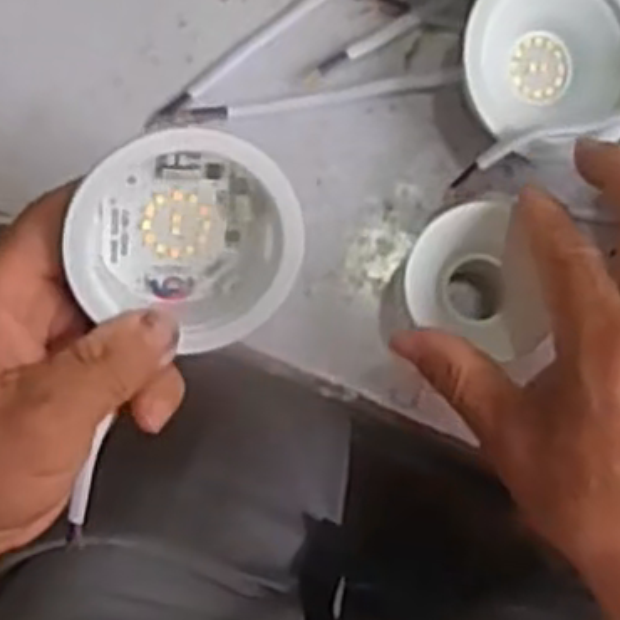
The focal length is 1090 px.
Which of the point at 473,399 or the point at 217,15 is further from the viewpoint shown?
the point at 217,15

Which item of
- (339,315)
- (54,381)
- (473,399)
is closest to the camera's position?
(54,381)

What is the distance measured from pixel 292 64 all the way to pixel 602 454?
20.3cm

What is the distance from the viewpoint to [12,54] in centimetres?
44.4

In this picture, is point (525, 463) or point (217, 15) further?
point (217, 15)

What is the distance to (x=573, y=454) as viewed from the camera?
13.42 inches

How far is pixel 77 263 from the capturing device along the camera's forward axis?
0.336 metres

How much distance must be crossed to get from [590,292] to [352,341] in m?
0.114

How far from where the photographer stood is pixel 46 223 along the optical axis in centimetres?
34.0

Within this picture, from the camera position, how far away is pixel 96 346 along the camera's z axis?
33.8 cm

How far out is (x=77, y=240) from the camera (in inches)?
13.09

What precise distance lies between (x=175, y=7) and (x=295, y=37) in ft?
0.157

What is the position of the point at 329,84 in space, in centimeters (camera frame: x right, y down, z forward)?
(0.7, -8.5, 44.0)

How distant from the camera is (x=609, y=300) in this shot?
0.346 metres

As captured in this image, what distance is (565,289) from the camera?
353 mm

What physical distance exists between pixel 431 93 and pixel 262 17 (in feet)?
0.236

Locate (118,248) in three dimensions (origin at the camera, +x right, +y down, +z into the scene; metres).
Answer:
(-0.061, -0.019, 0.357)

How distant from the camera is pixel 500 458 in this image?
1.179ft

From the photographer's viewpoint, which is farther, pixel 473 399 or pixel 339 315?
pixel 339 315

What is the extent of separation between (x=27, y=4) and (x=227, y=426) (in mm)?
269

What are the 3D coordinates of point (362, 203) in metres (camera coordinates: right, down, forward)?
(0.021, -0.040, 0.439)

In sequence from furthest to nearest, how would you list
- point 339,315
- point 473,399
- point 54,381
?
point 339,315 → point 473,399 → point 54,381

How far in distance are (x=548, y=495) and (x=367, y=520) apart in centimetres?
62.9
